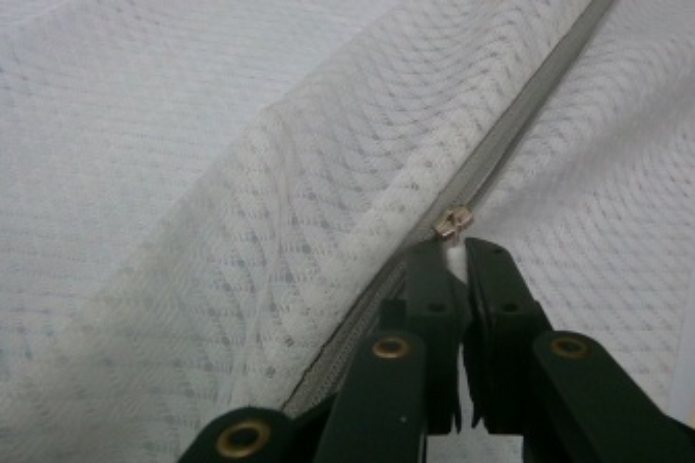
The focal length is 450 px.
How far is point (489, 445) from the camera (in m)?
0.107
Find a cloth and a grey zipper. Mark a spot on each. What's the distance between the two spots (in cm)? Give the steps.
Cloth: at (303, 129), depth: about 14.1 cm
Grey zipper: at (468, 189), depth: about 13.6 cm
Gap in the image plane: about 5.5 cm
Depth gap = 14.1 - 13.6 = 0.5 cm
Total distance = sqrt(gap in the image plane^2 + depth gap^2) = sqrt(5.5^2 + 0.5^2) = 5.5 cm
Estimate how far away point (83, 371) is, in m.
0.093
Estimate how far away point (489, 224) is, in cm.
14.8
